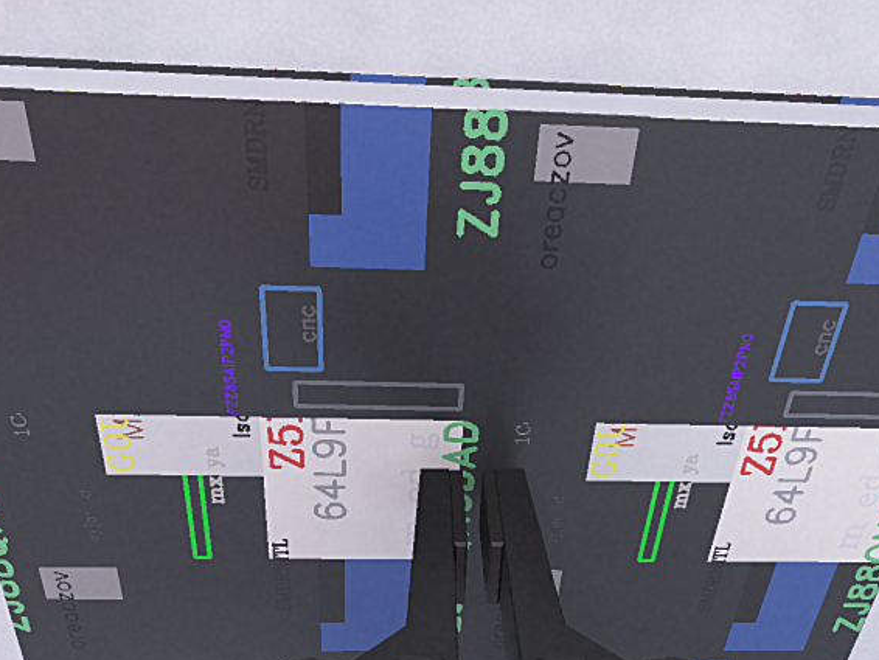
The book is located 3.8 cm from the end effector's fingertips.
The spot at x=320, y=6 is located 9.3 cm from the end effector's fingertips.
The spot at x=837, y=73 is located 10.5 cm from the end effector's fingertips.
